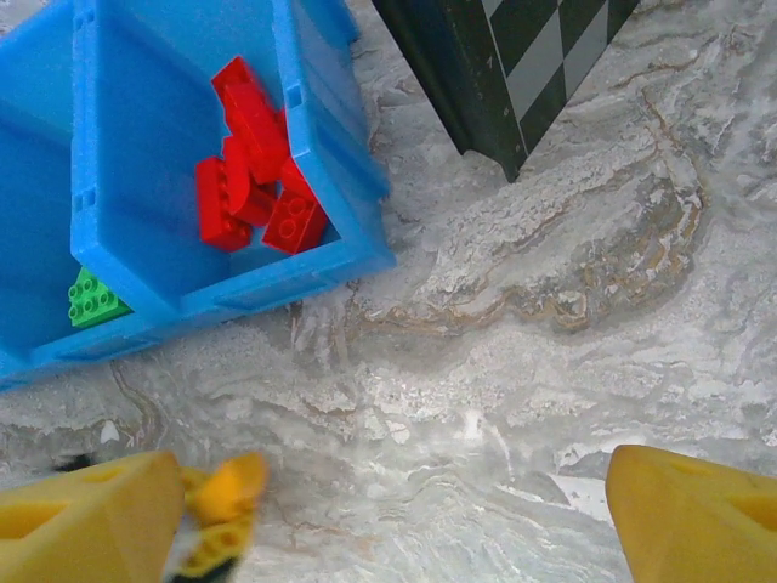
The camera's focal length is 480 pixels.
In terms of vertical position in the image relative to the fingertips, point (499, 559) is further down.
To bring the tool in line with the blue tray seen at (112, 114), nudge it left.
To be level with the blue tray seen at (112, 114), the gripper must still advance 24.9 cm.
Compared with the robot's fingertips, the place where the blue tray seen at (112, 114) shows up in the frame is higher.
